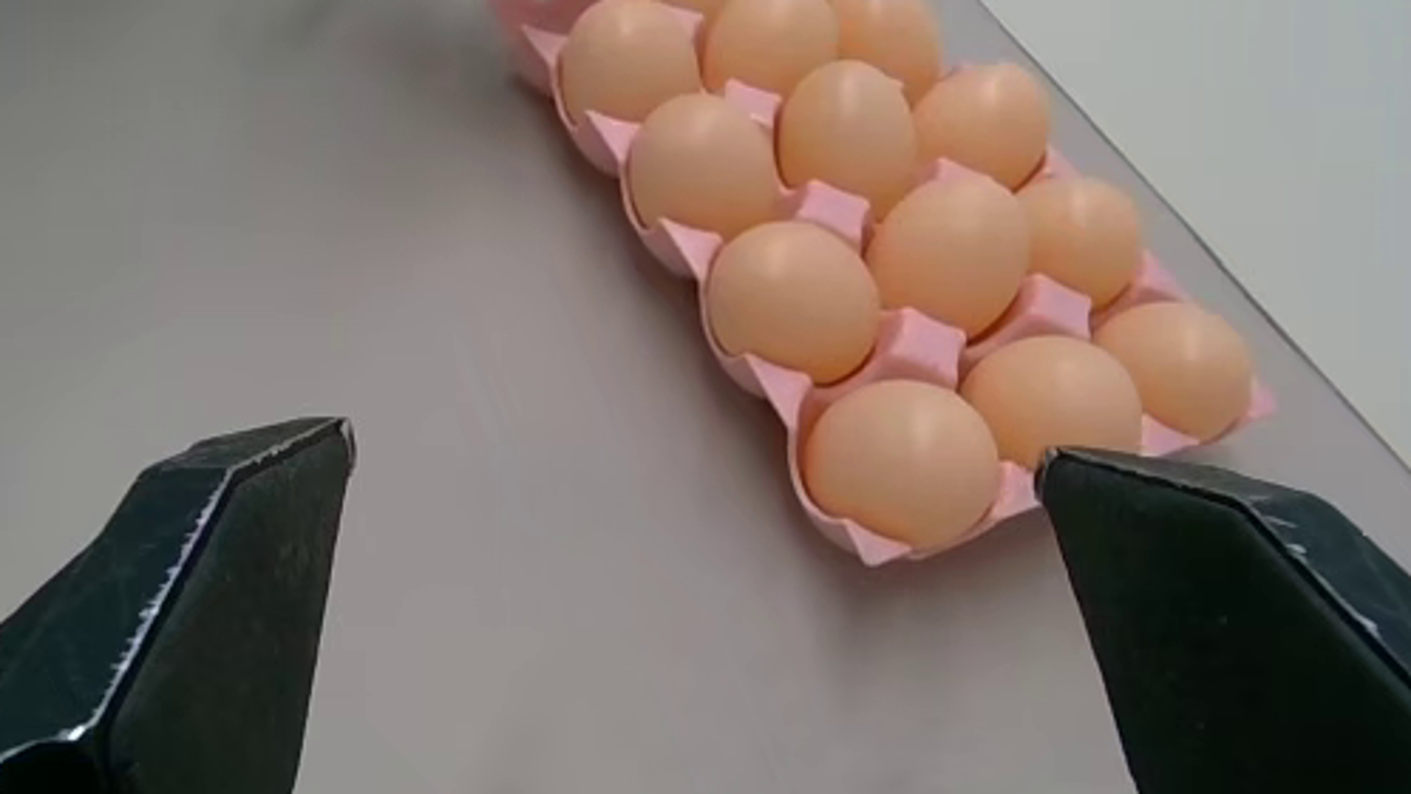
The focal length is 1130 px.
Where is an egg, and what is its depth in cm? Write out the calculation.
Location: (899, 457)
Endpoints: (816, 422), (994, 495)
Apparent span = √((994 - 816)² + (495 - 422)²) = 192 px
Physical span ≈ 4.1 cm
Depth = focal length × physical span / apparent span = 1130 × 4.1 / 192 = 24.1 cm
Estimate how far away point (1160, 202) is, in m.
0.372
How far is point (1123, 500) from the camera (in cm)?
8.9
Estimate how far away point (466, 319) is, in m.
0.282
